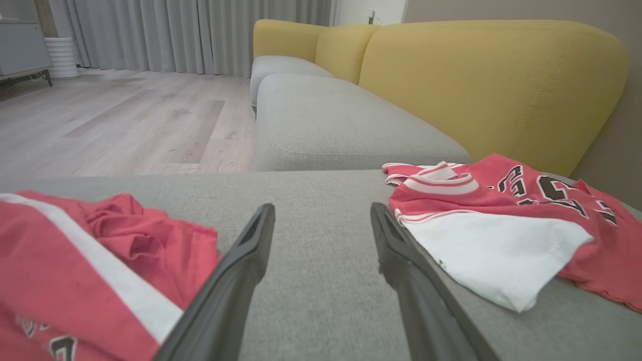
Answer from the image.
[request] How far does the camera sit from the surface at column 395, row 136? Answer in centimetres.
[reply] 62.6 cm
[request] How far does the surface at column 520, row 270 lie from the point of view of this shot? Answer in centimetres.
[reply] 19.5 cm
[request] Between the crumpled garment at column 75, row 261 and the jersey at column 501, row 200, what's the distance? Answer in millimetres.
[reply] 364 mm
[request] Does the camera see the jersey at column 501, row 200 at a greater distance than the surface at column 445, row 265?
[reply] yes
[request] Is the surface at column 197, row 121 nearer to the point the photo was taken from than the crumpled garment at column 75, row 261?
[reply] no
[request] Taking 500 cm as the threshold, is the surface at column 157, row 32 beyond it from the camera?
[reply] no
